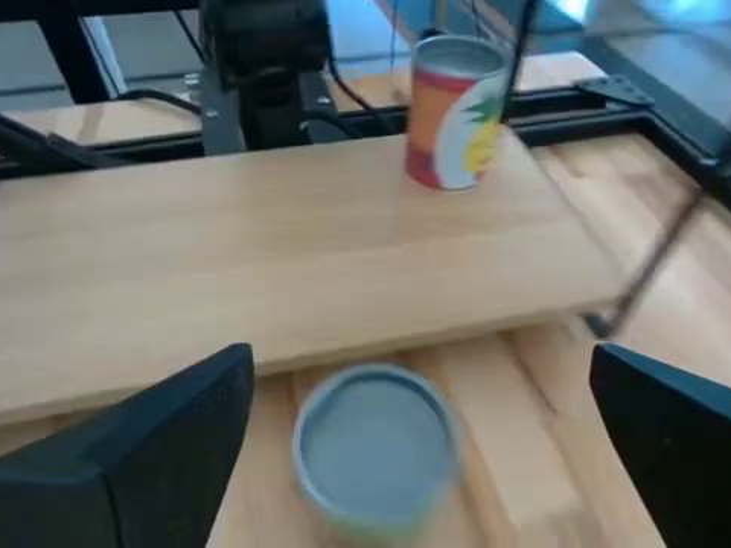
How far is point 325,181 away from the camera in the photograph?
35.4 cm

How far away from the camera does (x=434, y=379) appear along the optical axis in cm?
29.8

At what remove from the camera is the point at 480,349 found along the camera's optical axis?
1.026 feet

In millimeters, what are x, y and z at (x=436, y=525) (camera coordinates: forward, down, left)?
(241, 125, -35)

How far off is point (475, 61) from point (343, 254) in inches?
5.96

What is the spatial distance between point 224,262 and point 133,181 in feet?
0.367

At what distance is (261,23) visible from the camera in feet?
1.079

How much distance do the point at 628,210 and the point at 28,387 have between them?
0.433m

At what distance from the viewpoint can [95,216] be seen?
12.87 inches

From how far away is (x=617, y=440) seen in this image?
95mm

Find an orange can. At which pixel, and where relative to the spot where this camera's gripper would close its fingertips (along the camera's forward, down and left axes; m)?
[456, 110], offset (0.197, -0.121, -0.042)

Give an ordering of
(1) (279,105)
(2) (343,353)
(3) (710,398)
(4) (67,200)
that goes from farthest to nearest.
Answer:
(1) (279,105) → (4) (67,200) → (2) (343,353) → (3) (710,398)

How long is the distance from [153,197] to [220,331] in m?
0.131

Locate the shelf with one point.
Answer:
(265, 259)

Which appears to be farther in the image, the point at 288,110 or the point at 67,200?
the point at 288,110

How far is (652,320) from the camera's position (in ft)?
1.078

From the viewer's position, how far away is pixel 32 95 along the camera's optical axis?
2136mm

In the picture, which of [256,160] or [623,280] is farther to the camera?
[256,160]

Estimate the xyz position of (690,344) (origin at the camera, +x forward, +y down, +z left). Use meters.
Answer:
(0.315, 0.047, -0.214)
